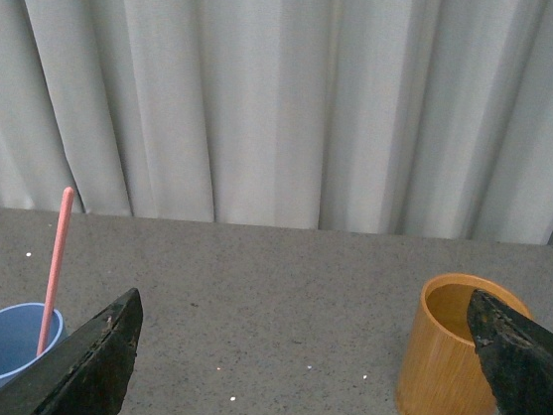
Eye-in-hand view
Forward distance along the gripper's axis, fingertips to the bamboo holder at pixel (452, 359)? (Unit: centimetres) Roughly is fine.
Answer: 12 cm
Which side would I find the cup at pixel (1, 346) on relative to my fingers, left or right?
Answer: left
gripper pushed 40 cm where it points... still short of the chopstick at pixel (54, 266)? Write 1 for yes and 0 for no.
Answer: 0
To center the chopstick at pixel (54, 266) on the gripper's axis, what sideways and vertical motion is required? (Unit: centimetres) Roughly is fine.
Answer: left by 19 cm, then down by 14 cm
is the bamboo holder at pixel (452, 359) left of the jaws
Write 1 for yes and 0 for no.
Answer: 0
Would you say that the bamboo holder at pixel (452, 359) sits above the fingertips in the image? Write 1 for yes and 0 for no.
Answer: 0
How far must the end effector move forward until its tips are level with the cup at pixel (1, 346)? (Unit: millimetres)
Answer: 162 mm
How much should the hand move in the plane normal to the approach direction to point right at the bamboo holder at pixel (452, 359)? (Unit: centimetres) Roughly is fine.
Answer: right by 13 cm, then down by 17 cm
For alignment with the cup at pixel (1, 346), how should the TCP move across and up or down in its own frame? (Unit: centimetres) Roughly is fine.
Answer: left by 24 cm, then down by 21 cm
